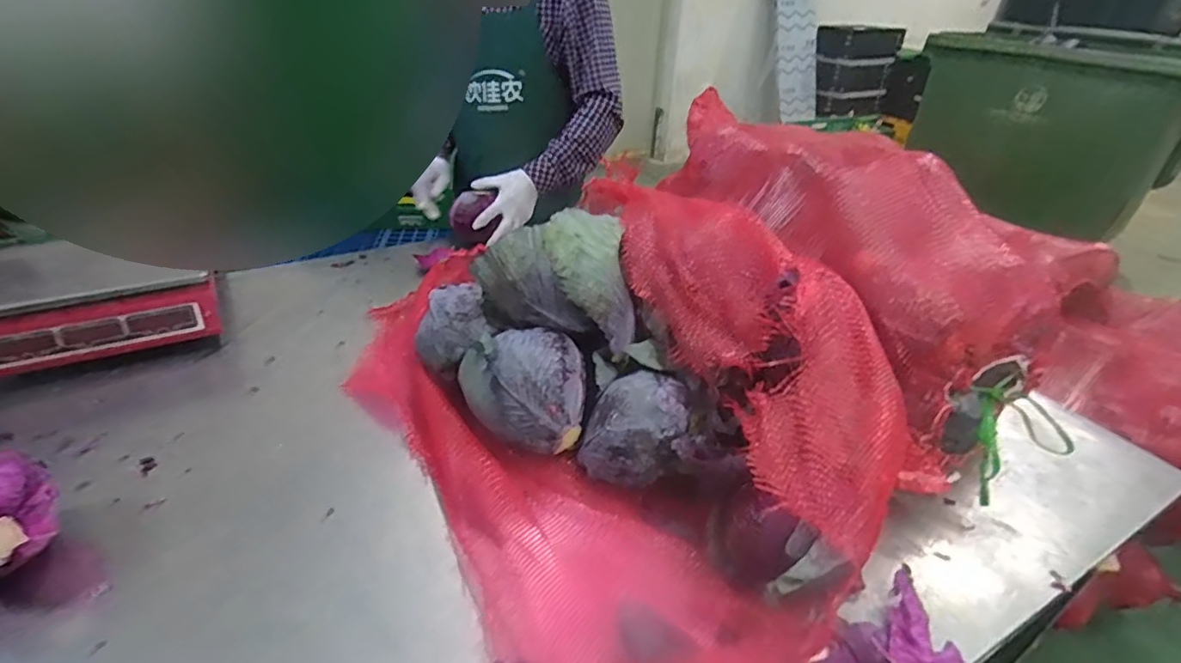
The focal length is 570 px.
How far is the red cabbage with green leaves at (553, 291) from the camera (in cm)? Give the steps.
Edge pixels: (475, 279), (624, 279)
Physical size ≈ 19.3 cm
Size in pixels = 624 − 475 = 149 px
Distance from the camera = focal length × physical size ÷ size in pixels = 570 × 19.3 ÷ 149 = 73.8 cm
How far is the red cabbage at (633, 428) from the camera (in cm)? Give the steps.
Edge pixels: (658, 372), (613, 484)
Physical size ≈ 14.4 cm
Size in pixels = √((658 − 613)² + (484 − 372)²) = 121 px
Distance from the camera = focal length × physical size ÷ size in pixels = 570 × 14.4 ÷ 121 = 67.8 cm
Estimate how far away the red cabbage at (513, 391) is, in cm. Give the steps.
Edge pixels: (457, 378), (585, 378)
Physical size ≈ 16.2 cm
Size in pixels = 585 − 457 = 128 px
Distance from the camera = focal length × physical size ÷ size in pixels = 570 × 16.2 ÷ 128 = 72.1 cm
